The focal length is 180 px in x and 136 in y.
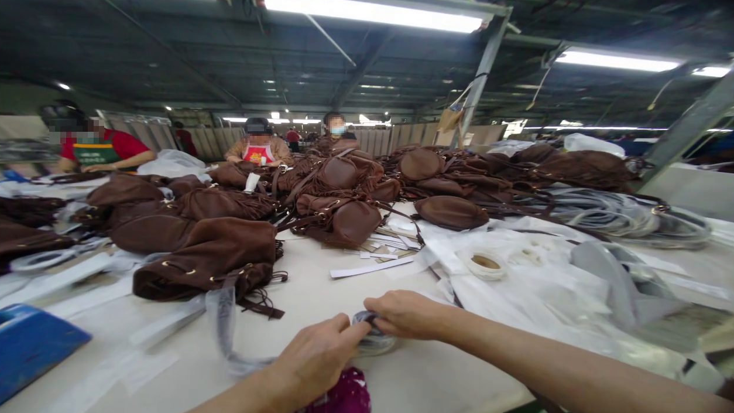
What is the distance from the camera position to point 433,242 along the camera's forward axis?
0.515m

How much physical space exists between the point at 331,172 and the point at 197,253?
1.422ft

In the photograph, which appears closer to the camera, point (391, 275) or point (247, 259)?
point (247, 259)

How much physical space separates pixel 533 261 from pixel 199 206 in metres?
0.844

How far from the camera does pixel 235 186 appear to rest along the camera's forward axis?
2.201 feet

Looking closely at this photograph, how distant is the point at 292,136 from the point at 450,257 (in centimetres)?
818.1

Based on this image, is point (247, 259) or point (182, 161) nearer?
point (247, 259)

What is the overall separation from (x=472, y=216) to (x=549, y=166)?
0.559 metres

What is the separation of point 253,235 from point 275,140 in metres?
1.581

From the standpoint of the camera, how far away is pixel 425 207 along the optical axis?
2.143 ft

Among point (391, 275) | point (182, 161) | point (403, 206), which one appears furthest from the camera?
point (182, 161)

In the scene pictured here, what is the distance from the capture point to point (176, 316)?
10.33 inches

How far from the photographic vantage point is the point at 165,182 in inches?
25.32

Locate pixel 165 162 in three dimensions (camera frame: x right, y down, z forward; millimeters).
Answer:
(-1272, -371, 983)

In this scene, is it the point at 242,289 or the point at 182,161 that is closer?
the point at 242,289

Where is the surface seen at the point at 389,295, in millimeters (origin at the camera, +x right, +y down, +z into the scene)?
(32, 182, 294)

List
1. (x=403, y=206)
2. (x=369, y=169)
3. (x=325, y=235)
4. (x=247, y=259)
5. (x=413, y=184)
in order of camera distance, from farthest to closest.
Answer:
1. (x=413, y=184)
2. (x=403, y=206)
3. (x=369, y=169)
4. (x=325, y=235)
5. (x=247, y=259)

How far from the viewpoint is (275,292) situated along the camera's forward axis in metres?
0.348

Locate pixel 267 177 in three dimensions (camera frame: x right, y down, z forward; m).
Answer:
(-0.427, -0.163, 0.736)

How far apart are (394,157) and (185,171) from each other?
56.39 inches

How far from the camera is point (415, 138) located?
3.032 m

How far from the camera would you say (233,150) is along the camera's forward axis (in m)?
1.444

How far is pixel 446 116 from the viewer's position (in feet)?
4.644
